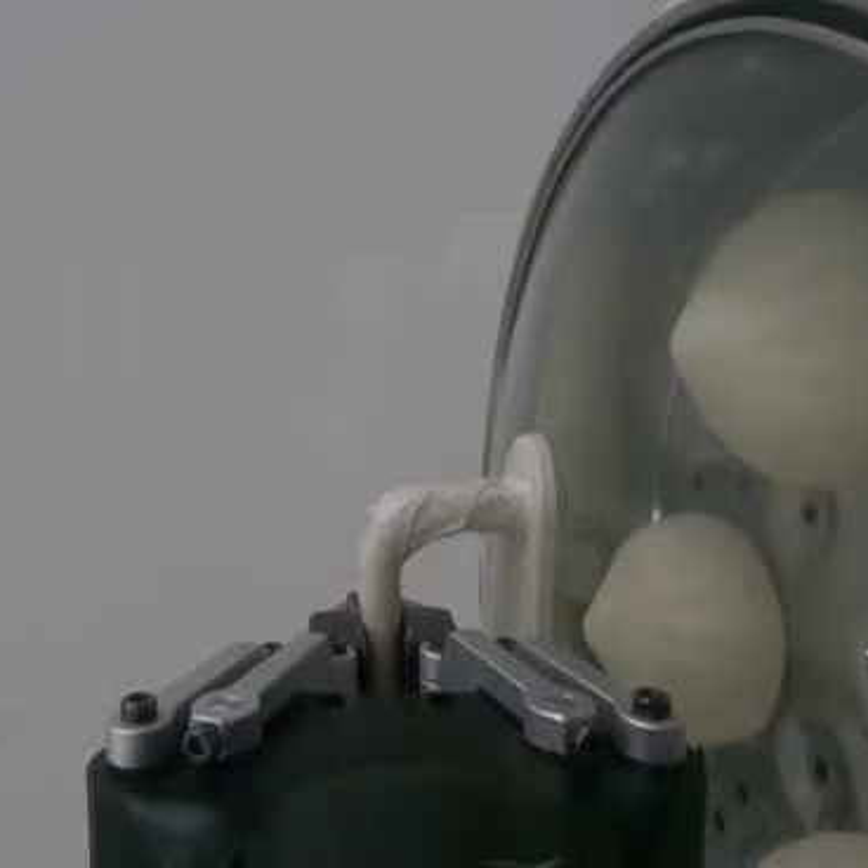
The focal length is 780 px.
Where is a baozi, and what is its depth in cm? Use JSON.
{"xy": [829, 333], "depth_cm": 17.6}
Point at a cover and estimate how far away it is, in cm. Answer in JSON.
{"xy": [612, 333], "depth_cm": 27.4}
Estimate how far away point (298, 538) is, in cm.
45.4
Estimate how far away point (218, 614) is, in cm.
44.9
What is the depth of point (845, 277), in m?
0.176
